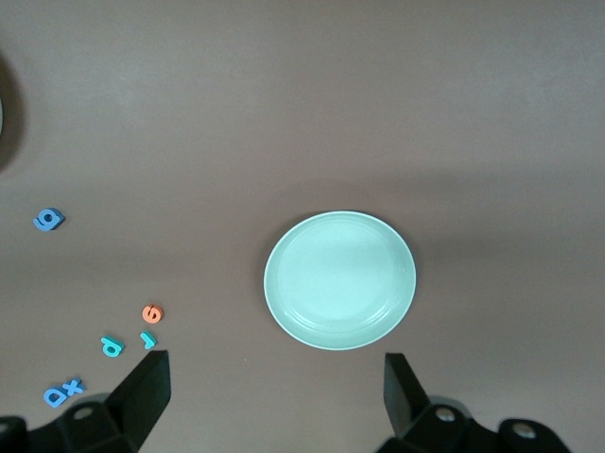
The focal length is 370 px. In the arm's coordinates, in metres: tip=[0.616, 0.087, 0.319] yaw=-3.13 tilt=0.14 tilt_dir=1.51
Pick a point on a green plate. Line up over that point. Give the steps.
Green plate: at (338, 280)
Going straight down, the gripper lands at: (296, 211)
Error right in the picture ≈ 0.057 m
Error up in the picture ≈ -0.097 m
Picture right, in the arm's axes = (cos(yaw), sin(yaw)) = (cos(-3.13), sin(-3.13)) = (-1.000, -0.012)
Picture up, in the arm's axes = (-sin(yaw), cos(yaw)) = (0.012, -1.000)
Move = error right × picture right + error up × picture up = 0.057 × (-1.000, -0.012) + (-0.097) × (0.012, -1.000) = (-0.058, 0.096) m
Goal = tip + move = (0.616, 0.087) + (-0.058, 0.096) = (0.558, 0.183) m
Length of the move = √((-0.058)² + 0.096²) = 0.112 m
Lined up before the move (within 0.02 m)? 0.112 ≥ 0.02, so no
